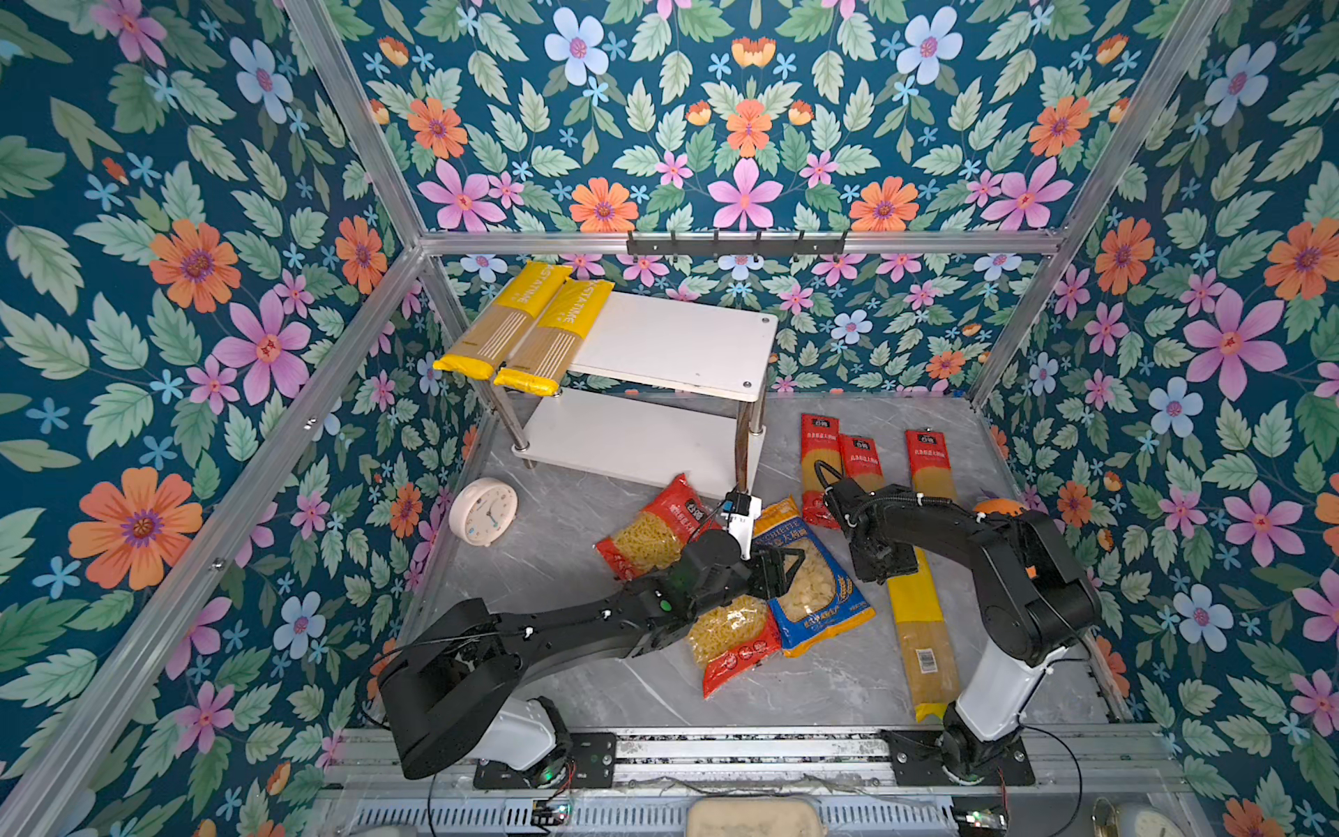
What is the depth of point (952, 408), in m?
1.205
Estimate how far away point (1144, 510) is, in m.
0.812
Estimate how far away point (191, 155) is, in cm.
56.4
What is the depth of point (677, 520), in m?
0.942
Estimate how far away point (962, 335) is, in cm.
113.6
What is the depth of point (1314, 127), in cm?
57.1
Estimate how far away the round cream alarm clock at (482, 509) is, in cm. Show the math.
Opposite edges: (451, 496), (513, 522)
Physical size ≈ 13.3 cm
Size in pixels = √((513 − 451)² + (522 − 496)²) = 67 px
Focal length ≈ 510 px
Distance = focal length × physical size / size in pixels = 510 × 13.3 / 67 = 101.2 cm
